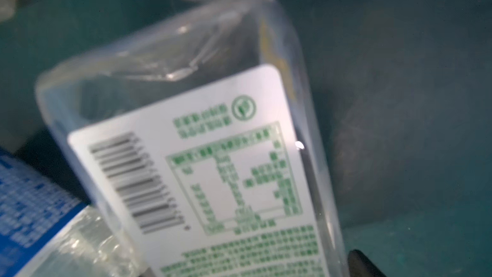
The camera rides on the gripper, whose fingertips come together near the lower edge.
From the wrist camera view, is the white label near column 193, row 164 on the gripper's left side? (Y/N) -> Y
